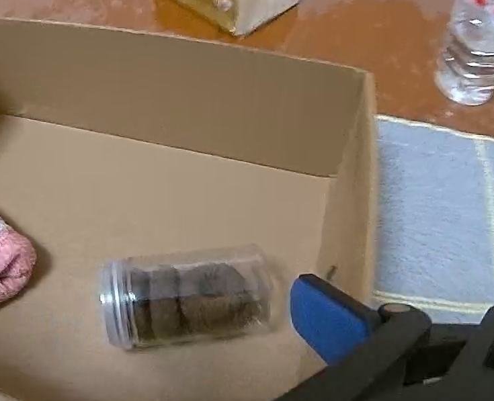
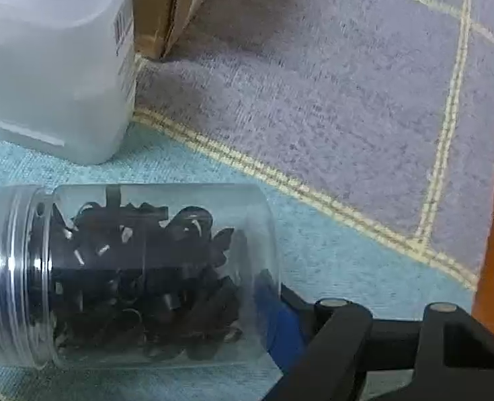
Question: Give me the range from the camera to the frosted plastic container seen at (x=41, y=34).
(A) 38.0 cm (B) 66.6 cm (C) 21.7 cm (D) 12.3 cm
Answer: (D)

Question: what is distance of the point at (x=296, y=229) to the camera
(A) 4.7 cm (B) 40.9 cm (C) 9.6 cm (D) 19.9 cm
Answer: (D)

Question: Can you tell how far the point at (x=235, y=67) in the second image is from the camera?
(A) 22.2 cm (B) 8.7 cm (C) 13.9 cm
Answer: (A)

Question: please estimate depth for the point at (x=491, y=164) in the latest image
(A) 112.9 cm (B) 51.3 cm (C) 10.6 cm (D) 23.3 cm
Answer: (D)

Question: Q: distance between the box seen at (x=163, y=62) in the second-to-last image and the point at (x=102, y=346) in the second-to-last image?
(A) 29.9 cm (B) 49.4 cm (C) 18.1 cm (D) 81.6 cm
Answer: (C)

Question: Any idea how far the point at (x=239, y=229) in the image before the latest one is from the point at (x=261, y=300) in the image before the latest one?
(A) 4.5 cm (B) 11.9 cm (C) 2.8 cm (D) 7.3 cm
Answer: (D)

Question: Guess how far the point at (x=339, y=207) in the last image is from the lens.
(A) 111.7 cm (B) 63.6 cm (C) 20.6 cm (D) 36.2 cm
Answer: (C)

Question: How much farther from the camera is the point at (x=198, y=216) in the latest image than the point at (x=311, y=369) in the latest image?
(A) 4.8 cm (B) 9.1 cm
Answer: (A)

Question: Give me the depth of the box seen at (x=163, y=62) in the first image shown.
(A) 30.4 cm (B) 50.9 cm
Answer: (A)

